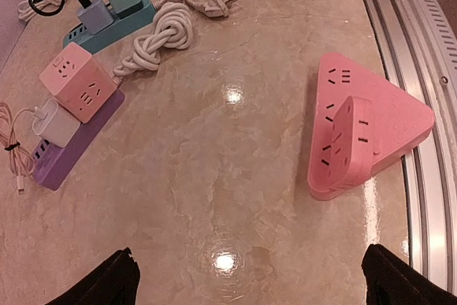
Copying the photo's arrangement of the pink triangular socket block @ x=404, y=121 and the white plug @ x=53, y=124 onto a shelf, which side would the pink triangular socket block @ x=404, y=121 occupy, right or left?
right
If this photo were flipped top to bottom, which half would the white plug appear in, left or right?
left
